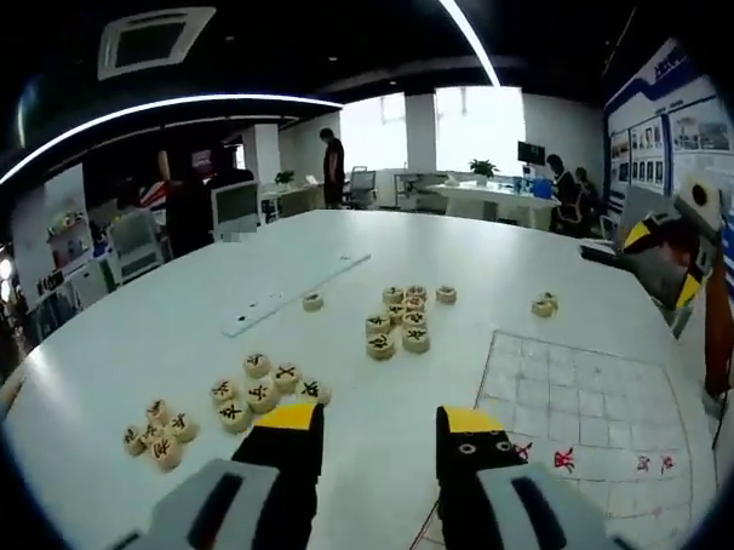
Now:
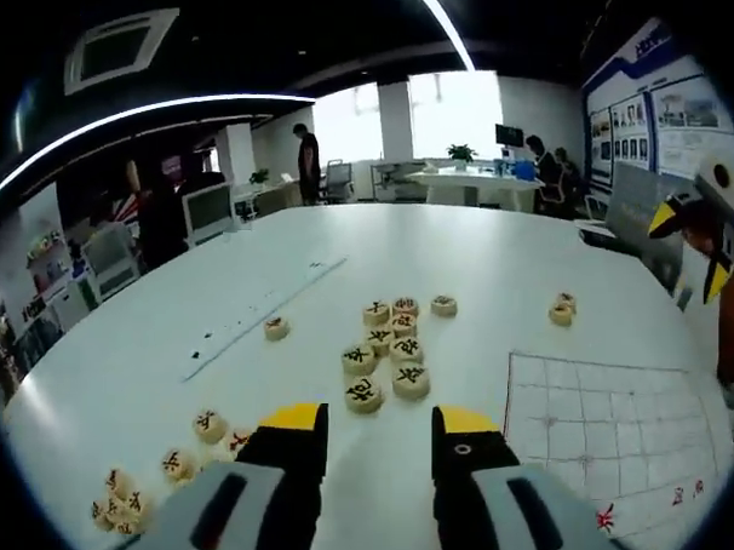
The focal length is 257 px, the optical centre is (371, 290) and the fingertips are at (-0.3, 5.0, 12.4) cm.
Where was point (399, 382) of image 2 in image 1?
[407, 339]
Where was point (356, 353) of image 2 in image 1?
[377, 319]
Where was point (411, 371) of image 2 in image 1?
[416, 332]
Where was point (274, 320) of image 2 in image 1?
[311, 295]
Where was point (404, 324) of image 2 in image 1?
[414, 304]
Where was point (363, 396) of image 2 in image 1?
[380, 345]
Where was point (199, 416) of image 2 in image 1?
[248, 356]
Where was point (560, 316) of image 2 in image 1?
[541, 309]
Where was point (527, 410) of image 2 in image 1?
[502, 370]
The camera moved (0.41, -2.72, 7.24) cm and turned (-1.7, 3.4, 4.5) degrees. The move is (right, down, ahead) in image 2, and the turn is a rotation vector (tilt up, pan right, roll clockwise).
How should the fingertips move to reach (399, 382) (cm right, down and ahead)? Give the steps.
Match in image 1: (407, 339)
Lens distortion: small
Without the rotation = (407, 339) rotated by (1.7, -3.4, -4.5) degrees = (395, 328)
Disparity in y = 328 - 382 = -54 px
Pixels from centre = 328 - 290 = 38 px
Depth = (focal length × move down - pixels from centre × move ahead) / disparity = (257 × (-2.72) - 38 × 7.24) / (-54) = (-699.04 - 275.12) / (-54) = -974.16 / (-54) = 18.0 cm
Right of the camera ≈ 2.0 cm
Down from the camera ≈ 6.8 cm
Offset = (right, down, depth) - fingertips = (2.0, 6.8, 18.0) - (-0.3, 5.0, 12.4) = (2.3, 1.8, 5.6) cm
Between the fingers? no
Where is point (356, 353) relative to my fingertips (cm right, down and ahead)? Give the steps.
Match in image 1: (377, 319)
Lens distortion: small
Without the rotation = (377, 319) rotated by (1.7, -3.4, -4.5) degrees = (364, 311)
Disparity in y = 311 - 353 = -42 px
Pixels from centre = 311 - 290 = 21 px
Depth = (focal length × move down - pixels from centre × move ahead) / disparity = (257 × (-2.72) - 21 × 7.24) / (-42) = (-699.04 - 152.04) / (-42) = -851.08 / (-42) = 20.3 cm
Right of the camera = (x - centre x) × depth / focal length = (356 - 371) × 20.3 / 257 = -1.2 cm
Down from the camera = (y - centre y) × depth / focal length = (353 - 290) × 20.3 / 257 = 5.0 cm
Offset = (right, down, depth) - fingertips = (-1.2, 5.0, 20.3) - (-0.3, 5.0, 12.4) = (-0.9, 0.0, 7.9) cm
Between the fingers? no
